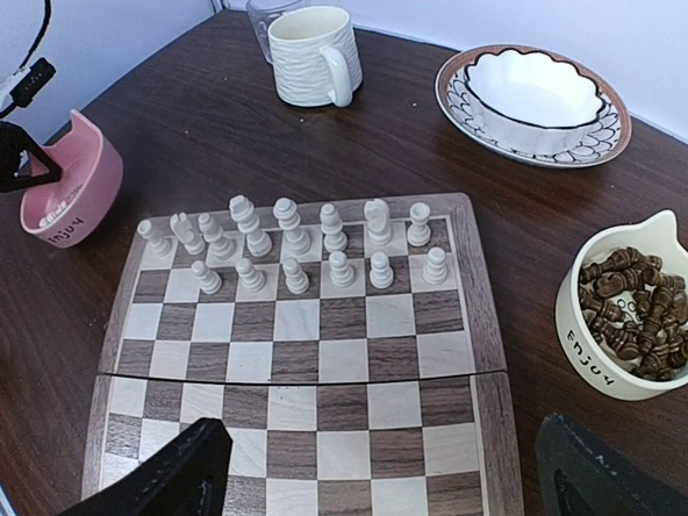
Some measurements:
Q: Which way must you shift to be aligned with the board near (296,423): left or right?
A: Left
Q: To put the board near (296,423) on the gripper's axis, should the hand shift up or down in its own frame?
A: Down
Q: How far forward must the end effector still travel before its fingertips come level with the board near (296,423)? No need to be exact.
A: 0.09 m
